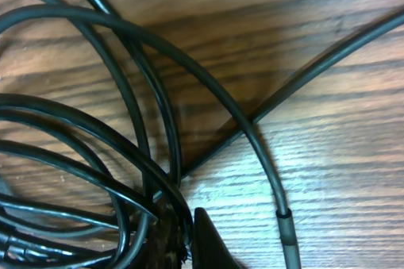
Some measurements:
Looking at this frame, should the TCP go left to align with the coil @ (x=59, y=133)?
1) No
2) Yes
Answer: 2) Yes
Distance of the coil @ (x=59, y=133) from the lens?
1) 4 in
2) 2 in
3) 6 in
4) 3 in
Answer: 1) 4 in
How much higher or lower than the tool line is the coil @ (x=59, y=133), as seen by the wrist camera?
1) 1 in up
2) 1 in down
Answer: 1) 1 in up
